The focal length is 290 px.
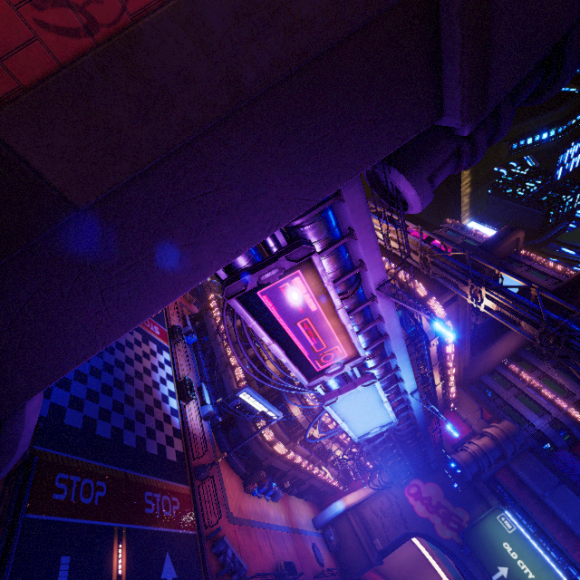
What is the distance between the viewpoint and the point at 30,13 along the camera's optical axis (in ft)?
10.2

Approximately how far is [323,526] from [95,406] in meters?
30.6

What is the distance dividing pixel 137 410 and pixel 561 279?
227 ft

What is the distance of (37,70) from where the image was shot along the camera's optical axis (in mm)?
3363

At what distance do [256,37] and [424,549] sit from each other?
6088 centimetres

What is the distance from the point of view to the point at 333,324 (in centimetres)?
1107

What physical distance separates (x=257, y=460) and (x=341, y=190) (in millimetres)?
25296

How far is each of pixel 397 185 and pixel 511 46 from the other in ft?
12.7

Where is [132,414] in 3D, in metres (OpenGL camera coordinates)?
(-10.13, -8.03, -18.69)

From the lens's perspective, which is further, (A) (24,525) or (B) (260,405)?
(B) (260,405)

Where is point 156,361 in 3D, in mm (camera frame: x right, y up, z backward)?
(-11711, -6232, -25406)

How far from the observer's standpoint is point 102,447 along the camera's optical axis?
1520cm

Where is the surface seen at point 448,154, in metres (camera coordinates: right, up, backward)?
(4.67, 4.00, -8.56)

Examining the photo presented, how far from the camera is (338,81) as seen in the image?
559cm

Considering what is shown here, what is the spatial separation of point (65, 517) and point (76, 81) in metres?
15.7

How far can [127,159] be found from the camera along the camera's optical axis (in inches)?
154

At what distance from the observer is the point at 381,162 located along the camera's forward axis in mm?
8516

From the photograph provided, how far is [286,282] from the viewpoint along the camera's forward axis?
29.9 feet

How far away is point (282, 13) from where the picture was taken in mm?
3748

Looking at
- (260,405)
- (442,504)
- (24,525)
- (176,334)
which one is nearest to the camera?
(24,525)

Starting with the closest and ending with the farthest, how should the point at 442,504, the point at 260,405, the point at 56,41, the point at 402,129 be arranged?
the point at 56,41
the point at 402,129
the point at 260,405
the point at 442,504

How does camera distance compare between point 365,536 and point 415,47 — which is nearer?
point 415,47

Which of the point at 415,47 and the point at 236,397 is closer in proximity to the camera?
the point at 415,47
